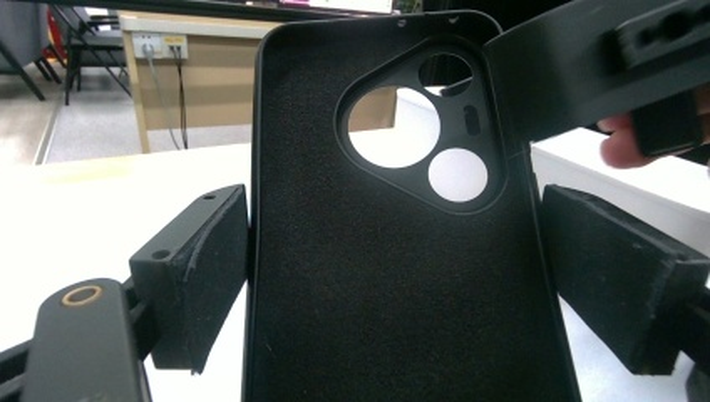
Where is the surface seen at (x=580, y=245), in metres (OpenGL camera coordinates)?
(0.052, -0.010, -0.083)

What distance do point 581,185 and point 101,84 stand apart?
11.681ft

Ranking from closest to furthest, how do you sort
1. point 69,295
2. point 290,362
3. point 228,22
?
point 69,295
point 290,362
point 228,22

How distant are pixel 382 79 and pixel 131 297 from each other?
3.37 inches

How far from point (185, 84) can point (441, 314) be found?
1.475 m

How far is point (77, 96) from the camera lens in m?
2.612

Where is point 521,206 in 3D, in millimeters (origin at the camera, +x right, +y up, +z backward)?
(45, -1, -98)

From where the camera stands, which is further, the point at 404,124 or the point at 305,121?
the point at 404,124

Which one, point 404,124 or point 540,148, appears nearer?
point 540,148

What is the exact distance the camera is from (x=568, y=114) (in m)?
0.071

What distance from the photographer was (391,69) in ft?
0.360

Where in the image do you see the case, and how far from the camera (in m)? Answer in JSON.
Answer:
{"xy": [369, 252], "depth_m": 0.096}

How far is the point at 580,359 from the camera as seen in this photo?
0.707ft

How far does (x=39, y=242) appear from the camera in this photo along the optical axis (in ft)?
0.834

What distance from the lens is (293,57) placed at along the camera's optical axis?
0.110 metres

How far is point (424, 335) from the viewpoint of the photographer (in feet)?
0.297

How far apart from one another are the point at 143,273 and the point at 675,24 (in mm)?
108

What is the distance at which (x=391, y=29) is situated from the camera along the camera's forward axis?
0.109m
